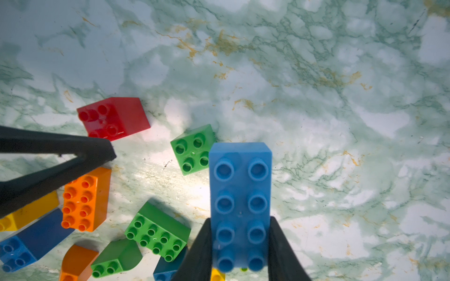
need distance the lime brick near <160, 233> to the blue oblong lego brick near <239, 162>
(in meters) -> 0.159 m.
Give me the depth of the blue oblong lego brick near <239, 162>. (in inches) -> 3.0 in.
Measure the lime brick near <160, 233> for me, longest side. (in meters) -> 0.061 m.
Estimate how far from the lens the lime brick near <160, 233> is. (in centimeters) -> 17.5 cm.
